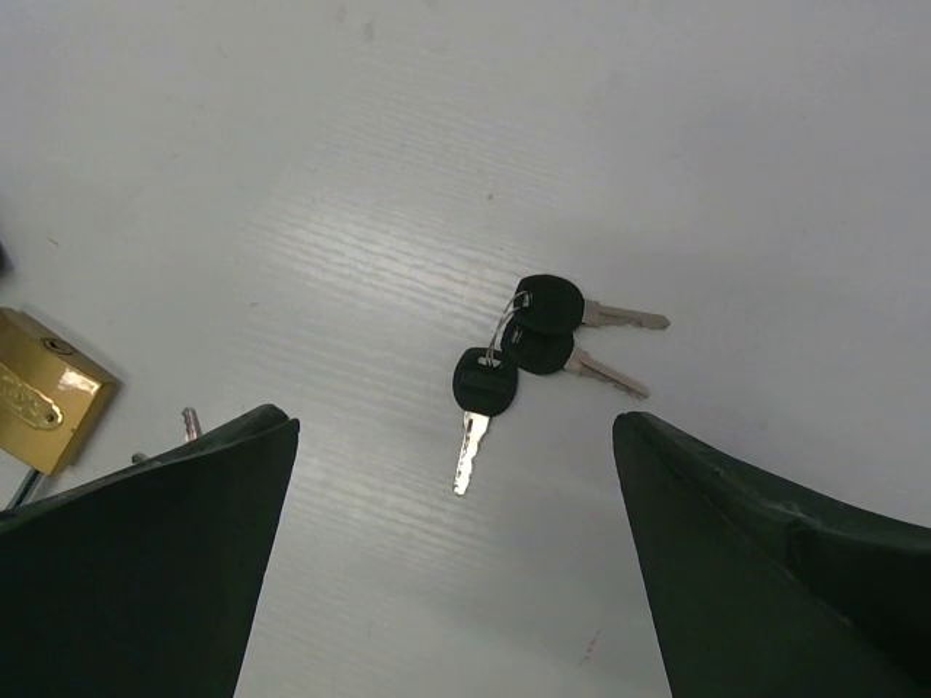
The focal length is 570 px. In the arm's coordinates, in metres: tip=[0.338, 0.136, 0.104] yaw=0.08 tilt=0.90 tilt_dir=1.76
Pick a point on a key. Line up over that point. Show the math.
Key: pixel (483, 388)
Spot straight below the gripper: (483, 395)
Gap right in the picture: about 0.000 m
Gap up in the picture: about 0.002 m
Picture right, in the arm's axes = (cos(yaw), sin(yaw)) = (cos(0.08), sin(0.08)) = (0.997, 0.080)
Picture up, in the arm's axes = (-sin(yaw), cos(yaw)) = (-0.080, 0.997)
Move = gap right * picture right + gap up * picture up = 0.000 * (0.997, 0.080) + 0.002 * (-0.080, 0.997) = (0.000, 0.002) m
Goal = tip + move = (0.338, 0.136) + (0.000, 0.002) = (0.338, 0.138) m
Length of the move = sqrt(0.000^2 + 0.002^2) = 0.002 m
Lined up before moving (within 0.02 m)? 0.002 < 0.02, so yes
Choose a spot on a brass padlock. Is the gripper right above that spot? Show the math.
Brass padlock: pixel (56, 393)
Spot straight below the gripper: (483, 395)
Gap right in the picture: about -0.190 m
Gap up in the picture: about -0.002 m
Picture right, in the arm's axes = (cos(yaw), sin(yaw)) = (cos(0.08), sin(0.08)) = (0.997, 0.080)
Picture up, in the arm's axes = (-sin(yaw), cos(yaw)) = (-0.080, 0.997)
Move = gap right * picture right + gap up * picture up = -0.190 * (0.997, 0.080) + (-0.002) * (-0.080, 0.997) = (-0.189, -0.017) m
Goal = tip + move = (0.338, 0.136) + (-0.189, -0.017) = (0.149, 0.119) m
Length of the move = sqrt((-0.189)^2 + (-0.017)^2) = 0.190 m
Lined up (within 0.02 m)? 0.190 >= 0.02, so no
